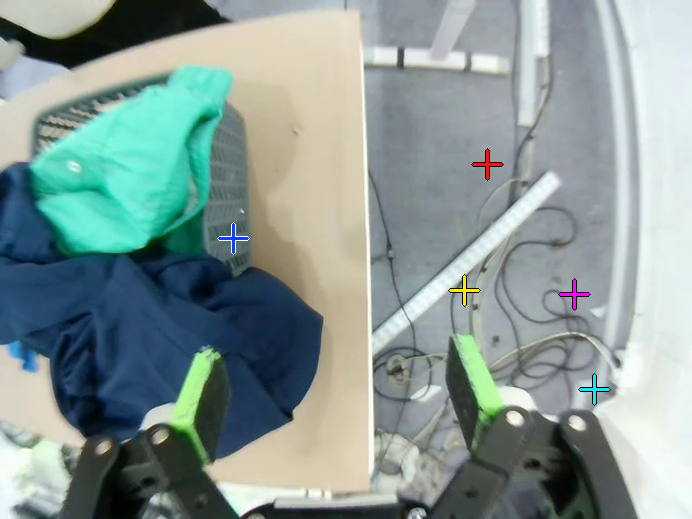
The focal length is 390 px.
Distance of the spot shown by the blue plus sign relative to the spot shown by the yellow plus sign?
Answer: It comes to 1.10 m.
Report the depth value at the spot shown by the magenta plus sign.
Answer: That's 1.28 m.
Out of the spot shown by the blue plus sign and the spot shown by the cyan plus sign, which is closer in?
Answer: Closer: the spot shown by the blue plus sign
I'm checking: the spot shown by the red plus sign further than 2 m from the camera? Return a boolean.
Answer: false
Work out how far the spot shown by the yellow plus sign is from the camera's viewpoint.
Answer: 1.33 m.
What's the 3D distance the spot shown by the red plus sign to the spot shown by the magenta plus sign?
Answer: Roughly 0.58 m in a straight line.
